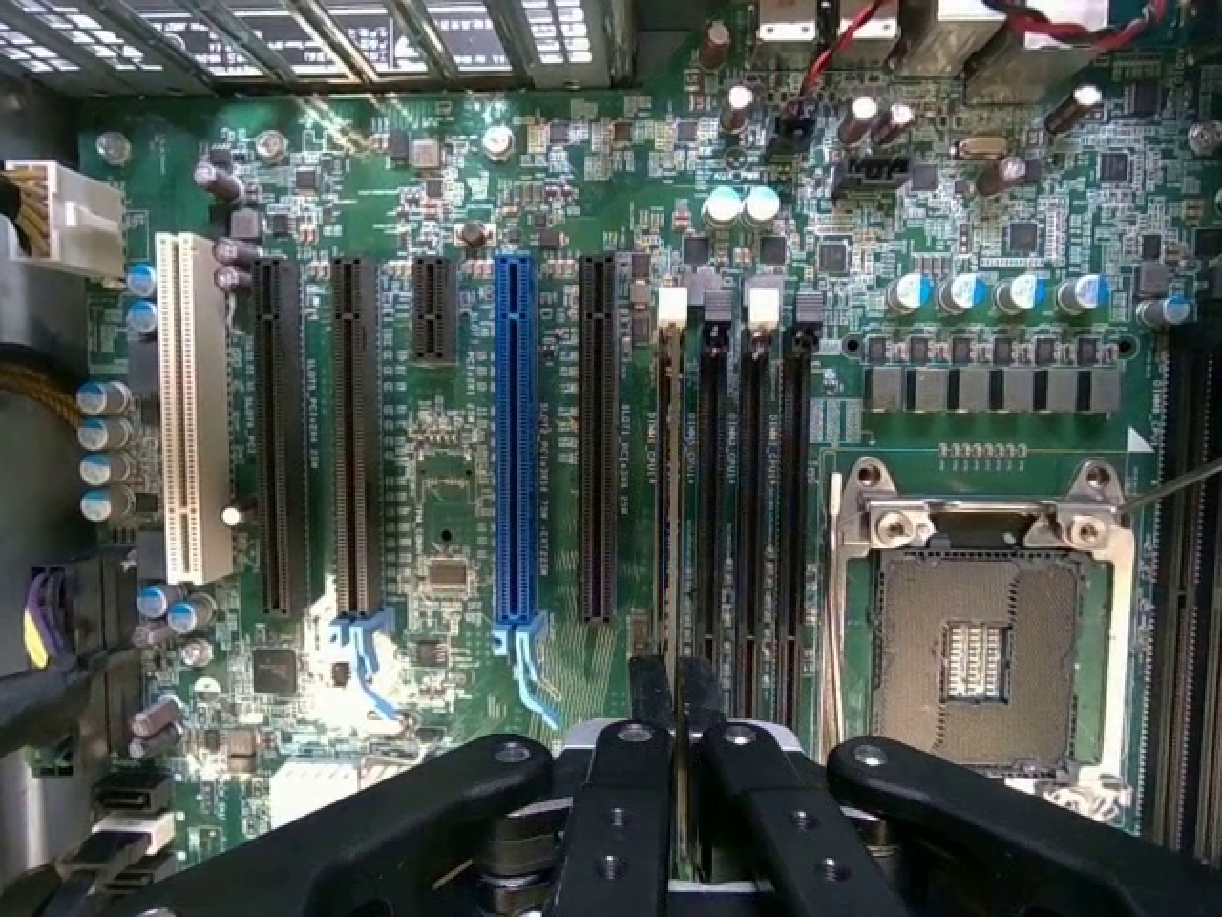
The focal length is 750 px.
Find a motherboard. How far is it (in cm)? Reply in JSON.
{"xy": [753, 373], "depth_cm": 18.3}
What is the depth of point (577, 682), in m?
0.194
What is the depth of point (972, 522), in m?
0.186
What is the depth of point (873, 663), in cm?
18.9
